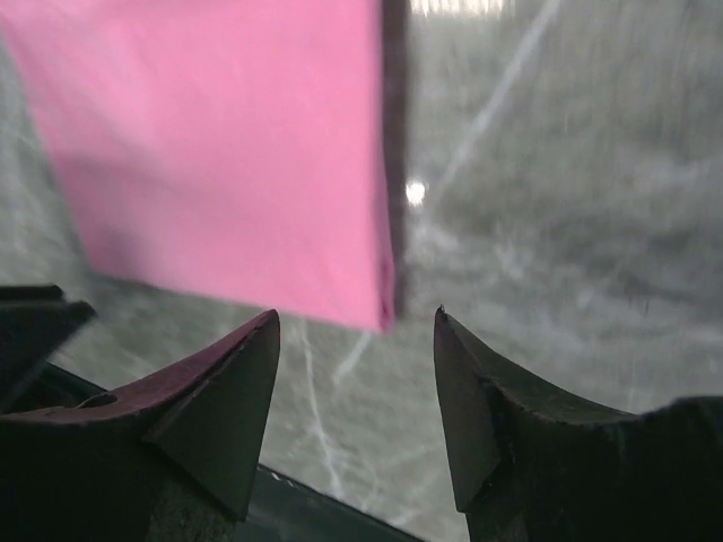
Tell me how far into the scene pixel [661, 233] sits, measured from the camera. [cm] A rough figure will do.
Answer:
~16 centimetres
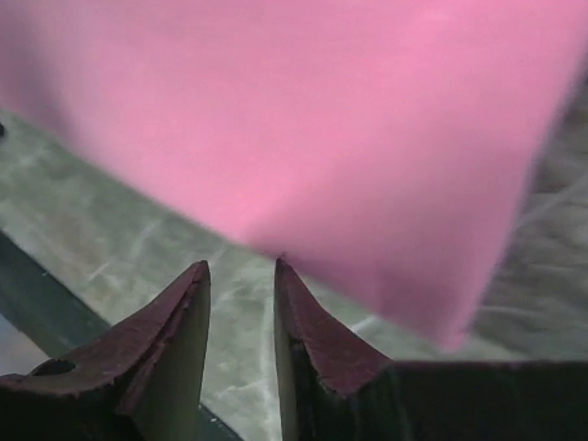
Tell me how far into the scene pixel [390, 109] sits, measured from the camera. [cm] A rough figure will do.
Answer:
~12 centimetres
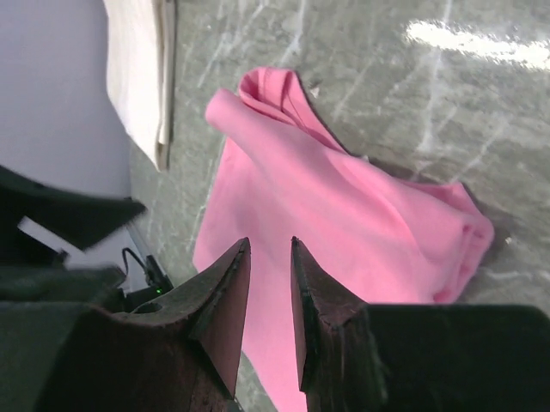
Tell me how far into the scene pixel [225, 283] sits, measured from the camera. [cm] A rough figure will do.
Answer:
~9 centimetres
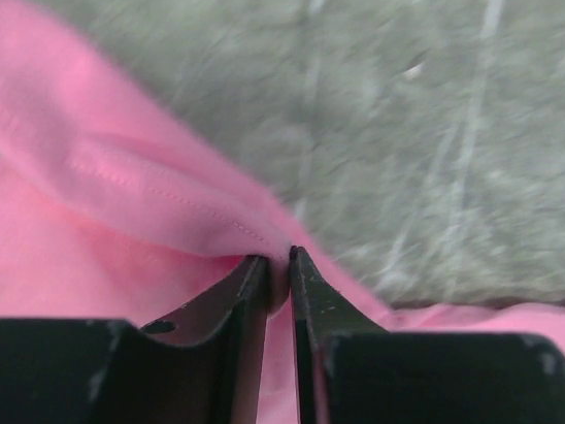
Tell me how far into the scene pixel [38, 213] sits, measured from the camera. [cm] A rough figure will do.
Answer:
~15 centimetres
